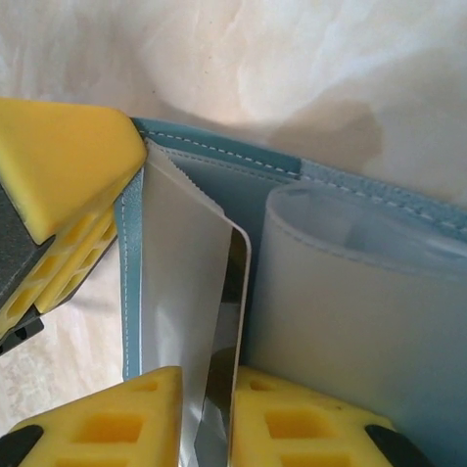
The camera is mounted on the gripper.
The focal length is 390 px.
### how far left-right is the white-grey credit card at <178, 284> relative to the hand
left 0.007 meters

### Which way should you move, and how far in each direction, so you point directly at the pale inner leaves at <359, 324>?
right 0.027 meters / up 0.029 meters

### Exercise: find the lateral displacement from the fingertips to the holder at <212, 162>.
right 0.002 meters

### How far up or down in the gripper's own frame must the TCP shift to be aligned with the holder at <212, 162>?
up 0.049 meters

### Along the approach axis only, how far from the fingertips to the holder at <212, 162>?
approx. 0.024 meters

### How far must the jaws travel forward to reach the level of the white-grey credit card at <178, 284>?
approx. 0.020 meters

